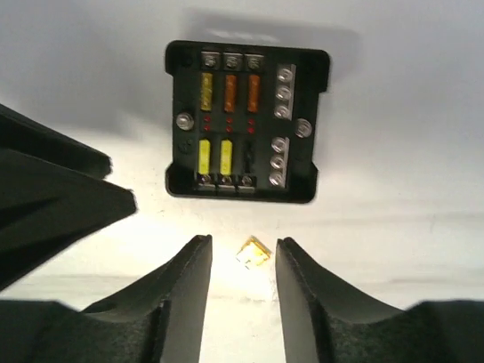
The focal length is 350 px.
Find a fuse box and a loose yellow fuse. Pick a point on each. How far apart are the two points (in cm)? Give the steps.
Fuse box: pixel (246, 119), depth ≈ 19.2 cm
Loose yellow fuse: pixel (254, 251), depth ≈ 24.7 cm
Offset in the image plane ≈ 8.0 cm
Depth offset = 24.7 - 19.2 = 5.5 cm
Straight-line distance = sqrt(offset in the image plane^2 + depth offset^2) = sqrt(8.0^2 + 5.5^2) = 9.7 cm
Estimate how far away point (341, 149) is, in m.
0.23
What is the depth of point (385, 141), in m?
0.22
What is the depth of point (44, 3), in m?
0.20
